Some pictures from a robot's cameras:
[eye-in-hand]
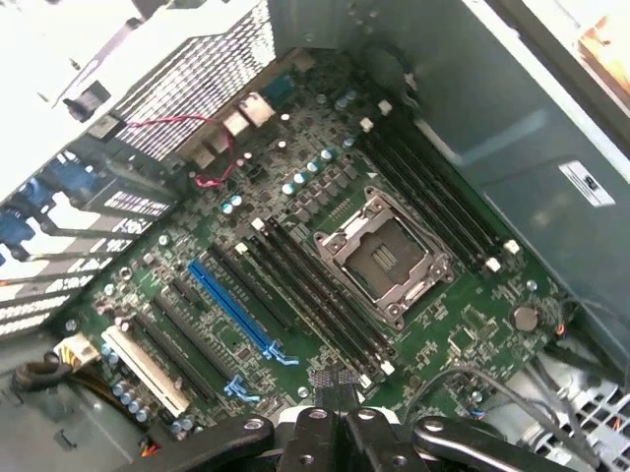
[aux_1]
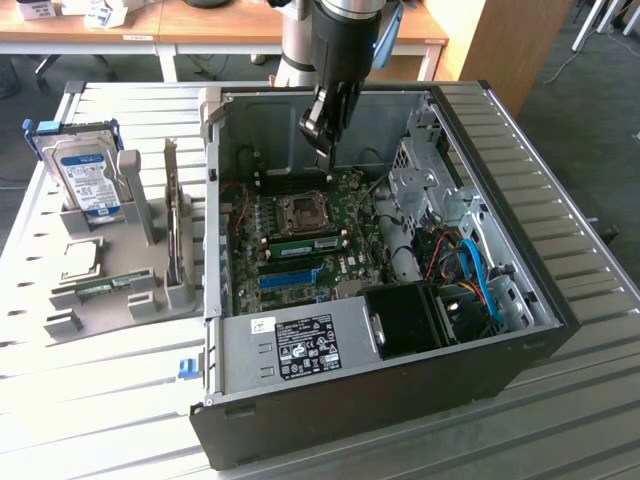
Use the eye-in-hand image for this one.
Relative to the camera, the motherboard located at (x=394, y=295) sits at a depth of 0.306 m.
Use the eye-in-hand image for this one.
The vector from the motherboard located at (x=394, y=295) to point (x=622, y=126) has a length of 0.182 m.
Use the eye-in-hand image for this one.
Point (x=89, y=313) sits 0.308 m from the camera.
